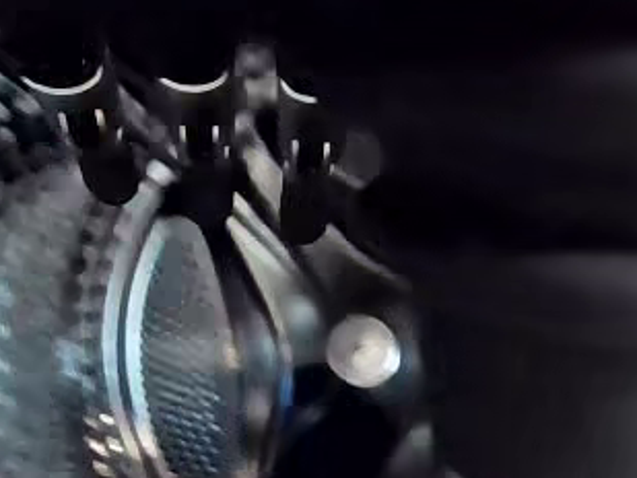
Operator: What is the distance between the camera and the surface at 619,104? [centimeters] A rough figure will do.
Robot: It's 6 cm away.
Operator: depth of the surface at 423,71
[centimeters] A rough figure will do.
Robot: It's roughly 6 cm from the lens.
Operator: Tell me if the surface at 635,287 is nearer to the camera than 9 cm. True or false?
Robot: true
